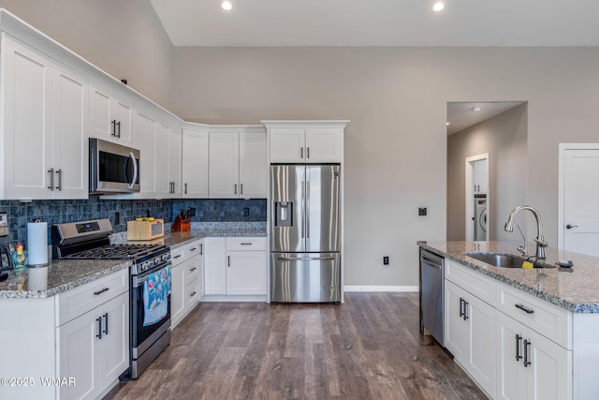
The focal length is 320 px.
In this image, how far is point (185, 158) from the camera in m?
4.26

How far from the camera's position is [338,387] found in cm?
229

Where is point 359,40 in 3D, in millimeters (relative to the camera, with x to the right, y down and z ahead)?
(856, -2256, 4516)

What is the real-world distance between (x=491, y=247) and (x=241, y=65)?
12.9 ft

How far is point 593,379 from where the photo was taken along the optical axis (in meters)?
1.39

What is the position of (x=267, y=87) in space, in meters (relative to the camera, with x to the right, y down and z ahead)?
(-0.47, -1.64, 4.64)

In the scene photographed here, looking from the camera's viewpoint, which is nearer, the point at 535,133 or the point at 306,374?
the point at 306,374

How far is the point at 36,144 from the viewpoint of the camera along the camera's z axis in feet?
6.38

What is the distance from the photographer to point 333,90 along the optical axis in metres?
4.62

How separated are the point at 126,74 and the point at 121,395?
3.07 metres

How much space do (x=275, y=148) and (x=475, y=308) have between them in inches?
110

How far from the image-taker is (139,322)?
2371 millimetres

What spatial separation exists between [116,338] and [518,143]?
5.57m

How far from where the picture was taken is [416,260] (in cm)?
460

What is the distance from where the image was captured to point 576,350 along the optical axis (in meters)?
1.39

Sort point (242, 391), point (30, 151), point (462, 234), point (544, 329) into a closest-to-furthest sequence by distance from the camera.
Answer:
point (544, 329) < point (30, 151) < point (242, 391) < point (462, 234)

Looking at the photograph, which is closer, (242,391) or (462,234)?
(242,391)

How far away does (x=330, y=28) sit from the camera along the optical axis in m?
4.29

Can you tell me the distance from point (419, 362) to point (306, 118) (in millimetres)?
3314

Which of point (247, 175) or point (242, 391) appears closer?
point (242, 391)

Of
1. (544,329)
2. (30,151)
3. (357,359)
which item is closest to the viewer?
(544,329)

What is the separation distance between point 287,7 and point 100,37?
2.14 m

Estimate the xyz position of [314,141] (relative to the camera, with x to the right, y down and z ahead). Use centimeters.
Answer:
(20, -74, 406)
